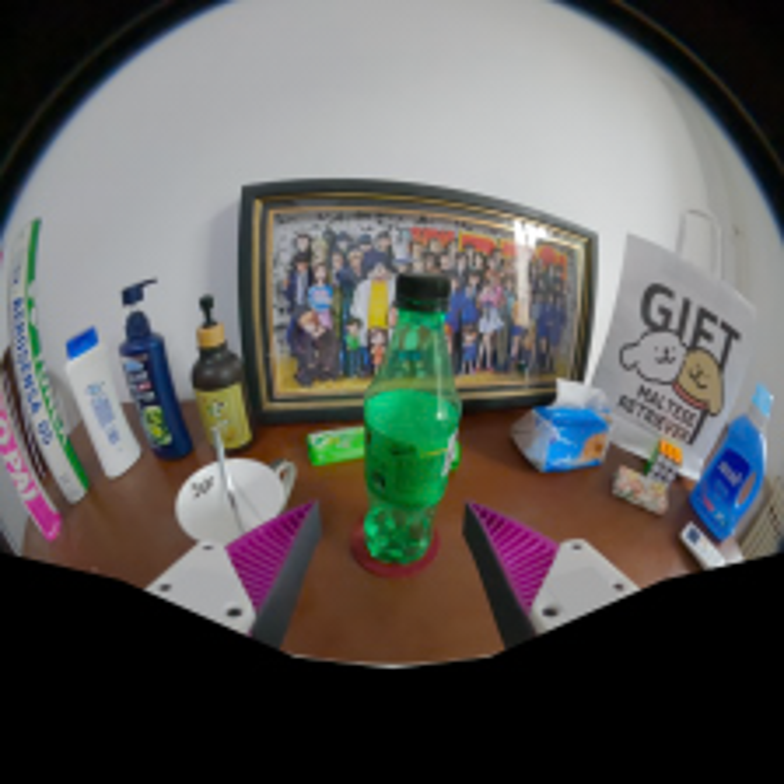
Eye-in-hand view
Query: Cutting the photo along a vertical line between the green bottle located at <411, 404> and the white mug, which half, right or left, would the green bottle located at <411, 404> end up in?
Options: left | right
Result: right
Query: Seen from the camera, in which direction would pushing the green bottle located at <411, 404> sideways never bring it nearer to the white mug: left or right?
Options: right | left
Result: right
